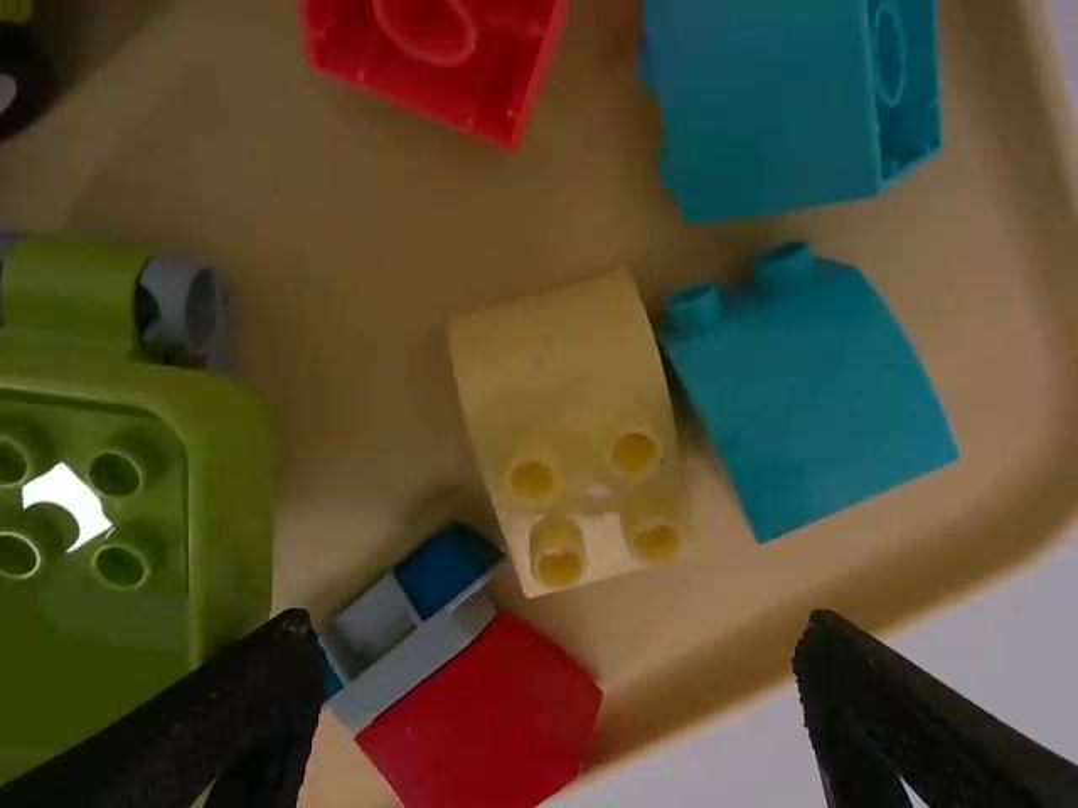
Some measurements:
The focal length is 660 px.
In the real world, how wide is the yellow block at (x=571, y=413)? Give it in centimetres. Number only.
3.2
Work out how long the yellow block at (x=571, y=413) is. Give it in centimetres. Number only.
4.9
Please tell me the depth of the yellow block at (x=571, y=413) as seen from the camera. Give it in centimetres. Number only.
10.4
